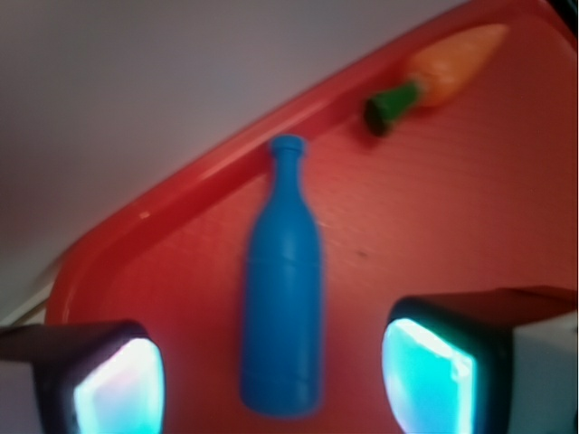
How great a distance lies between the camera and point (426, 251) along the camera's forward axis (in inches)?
6.43

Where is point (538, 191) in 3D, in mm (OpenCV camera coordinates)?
(161, -18, 169)

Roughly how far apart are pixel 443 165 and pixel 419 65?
0.059 m

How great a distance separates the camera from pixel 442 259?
0.163 m

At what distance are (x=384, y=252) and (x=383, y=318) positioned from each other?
35mm

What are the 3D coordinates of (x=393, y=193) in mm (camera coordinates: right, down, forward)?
(67, -16, 169)

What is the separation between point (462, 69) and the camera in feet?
0.542

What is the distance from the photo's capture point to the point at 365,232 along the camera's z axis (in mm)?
165

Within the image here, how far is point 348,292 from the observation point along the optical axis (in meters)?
0.160

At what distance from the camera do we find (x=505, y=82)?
7.15 inches

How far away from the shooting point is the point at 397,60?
0.170 m

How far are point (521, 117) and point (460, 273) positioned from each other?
11.2 cm

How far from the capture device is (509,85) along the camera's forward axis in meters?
0.181

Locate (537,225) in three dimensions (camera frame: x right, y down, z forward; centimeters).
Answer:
(15.7, 0.2, 16.5)

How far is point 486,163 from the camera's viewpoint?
0.565 feet

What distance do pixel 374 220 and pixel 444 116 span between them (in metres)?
0.080

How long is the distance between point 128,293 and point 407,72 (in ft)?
0.655

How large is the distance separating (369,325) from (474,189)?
101 millimetres
